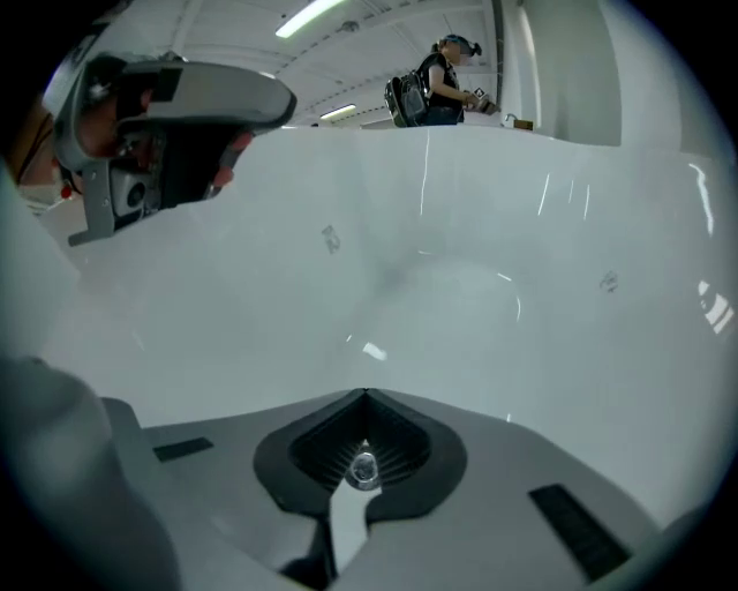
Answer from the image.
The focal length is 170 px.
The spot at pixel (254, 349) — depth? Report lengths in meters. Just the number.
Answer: 0.255
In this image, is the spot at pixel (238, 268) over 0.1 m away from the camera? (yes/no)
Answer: yes
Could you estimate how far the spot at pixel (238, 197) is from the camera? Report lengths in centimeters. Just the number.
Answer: 20.5
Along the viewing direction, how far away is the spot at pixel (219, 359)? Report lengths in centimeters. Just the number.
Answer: 21.0
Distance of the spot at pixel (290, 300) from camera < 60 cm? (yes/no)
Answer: yes
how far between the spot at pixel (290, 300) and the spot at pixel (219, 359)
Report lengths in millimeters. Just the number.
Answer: 150
